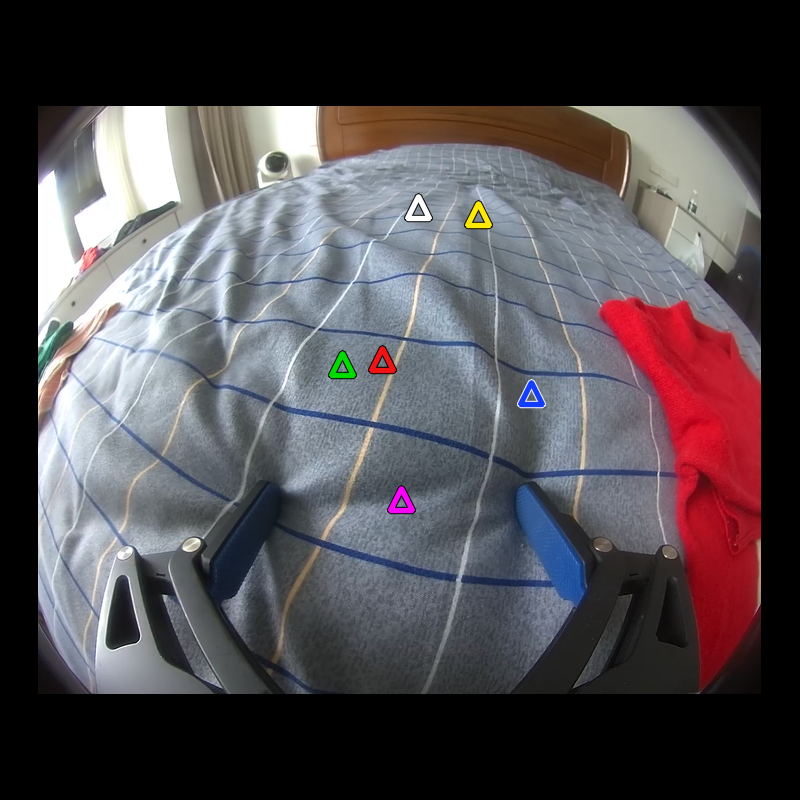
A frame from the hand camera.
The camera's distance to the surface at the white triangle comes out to 297 millimeters.
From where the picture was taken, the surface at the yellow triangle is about 295 millimeters away.
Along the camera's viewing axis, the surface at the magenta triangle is 86 millimeters out.
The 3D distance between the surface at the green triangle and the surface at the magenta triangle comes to 68 millimeters.
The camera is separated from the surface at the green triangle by 126 millimeters.
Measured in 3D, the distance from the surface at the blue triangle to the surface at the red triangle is 69 millimeters.
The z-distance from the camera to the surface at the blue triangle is 114 millimeters.
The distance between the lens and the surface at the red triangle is 127 millimeters.
